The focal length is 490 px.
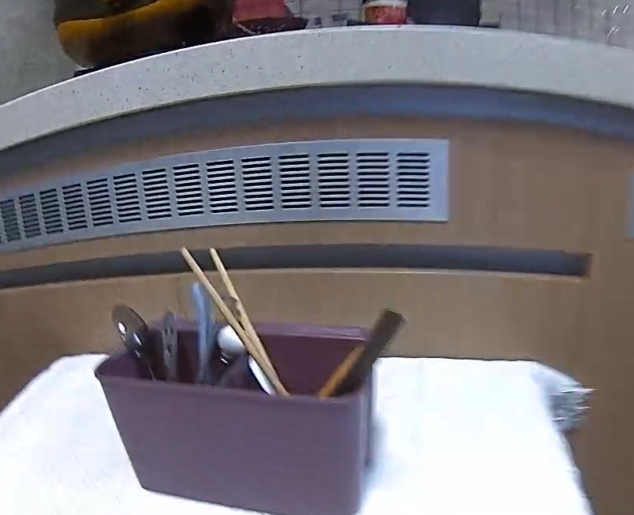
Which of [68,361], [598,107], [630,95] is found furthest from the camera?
[68,361]

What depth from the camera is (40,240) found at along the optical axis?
53.7 cm

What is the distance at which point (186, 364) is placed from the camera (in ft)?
1.18

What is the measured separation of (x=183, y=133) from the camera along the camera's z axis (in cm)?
47.6

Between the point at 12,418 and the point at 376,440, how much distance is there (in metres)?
0.38

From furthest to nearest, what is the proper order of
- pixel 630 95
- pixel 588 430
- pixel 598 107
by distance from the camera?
1. pixel 588 430
2. pixel 598 107
3. pixel 630 95

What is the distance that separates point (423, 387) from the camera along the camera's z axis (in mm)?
442

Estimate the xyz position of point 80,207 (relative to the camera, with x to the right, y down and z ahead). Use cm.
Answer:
(-27.0, -7.0, 51.6)

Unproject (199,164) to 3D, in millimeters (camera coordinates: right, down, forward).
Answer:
(-118, -98, 481)

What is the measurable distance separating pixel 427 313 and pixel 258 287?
17.9 centimetres

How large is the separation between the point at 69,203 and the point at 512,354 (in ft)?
1.73

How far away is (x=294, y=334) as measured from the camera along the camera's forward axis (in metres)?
0.34

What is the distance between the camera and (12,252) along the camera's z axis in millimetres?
550

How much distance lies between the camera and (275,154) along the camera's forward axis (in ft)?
1.53

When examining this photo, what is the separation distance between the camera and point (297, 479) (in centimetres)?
28.0

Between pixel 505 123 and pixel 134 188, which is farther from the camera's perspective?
pixel 134 188

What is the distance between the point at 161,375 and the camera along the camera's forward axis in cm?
35.2

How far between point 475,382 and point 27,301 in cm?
56.3

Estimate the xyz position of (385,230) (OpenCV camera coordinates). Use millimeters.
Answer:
(66, -27, 472)

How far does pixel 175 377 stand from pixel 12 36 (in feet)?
2.99

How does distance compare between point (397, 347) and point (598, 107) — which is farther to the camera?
point (397, 347)

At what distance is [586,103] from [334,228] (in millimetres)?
278

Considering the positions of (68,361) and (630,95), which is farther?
(68,361)
